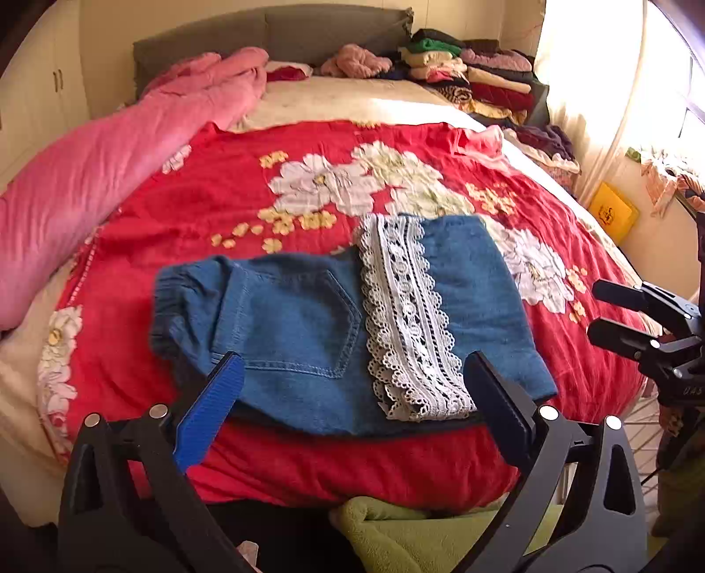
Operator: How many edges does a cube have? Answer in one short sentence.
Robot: A cube has 12 edges.
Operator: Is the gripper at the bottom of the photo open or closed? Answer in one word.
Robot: Open
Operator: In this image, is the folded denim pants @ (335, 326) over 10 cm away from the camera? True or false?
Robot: true
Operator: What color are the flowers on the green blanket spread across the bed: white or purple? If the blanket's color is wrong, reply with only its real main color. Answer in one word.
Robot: Red
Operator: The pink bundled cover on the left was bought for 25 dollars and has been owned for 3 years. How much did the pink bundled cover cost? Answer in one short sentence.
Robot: The pink bundled cover cost 25 dollars.
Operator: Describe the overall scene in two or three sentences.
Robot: A bed is covered with a red floral blanket, and a blue denim item with white lace trim lies on top of it. A pink bundled cover runs along the left side, and a stack of folded clothes sits near the headboard by a bright window. Dark gripper arms reach in from the bottom of the view.
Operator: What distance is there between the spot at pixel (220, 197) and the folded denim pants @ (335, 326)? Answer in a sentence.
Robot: They're about 26 cm apart.
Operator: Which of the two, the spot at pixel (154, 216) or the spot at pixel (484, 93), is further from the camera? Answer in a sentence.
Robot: The spot at pixel (484, 93) is the farther one.
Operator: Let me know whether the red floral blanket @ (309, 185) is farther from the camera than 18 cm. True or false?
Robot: true
